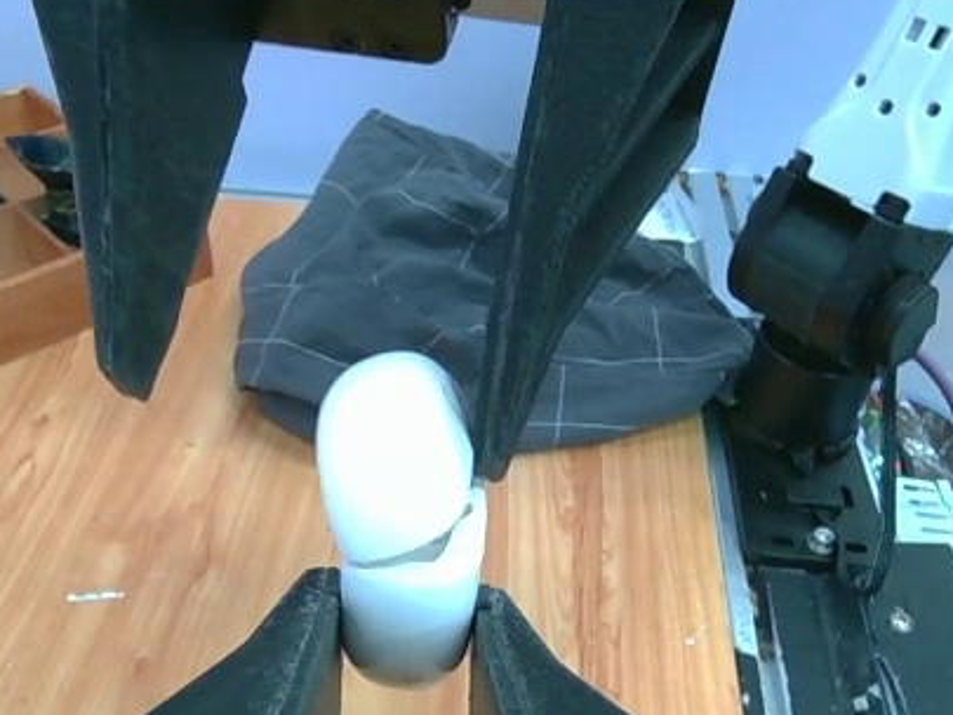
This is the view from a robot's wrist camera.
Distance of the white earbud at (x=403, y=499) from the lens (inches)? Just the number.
5.0

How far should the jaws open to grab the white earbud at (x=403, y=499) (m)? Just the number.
0.023

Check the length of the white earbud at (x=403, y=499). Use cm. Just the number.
4.7

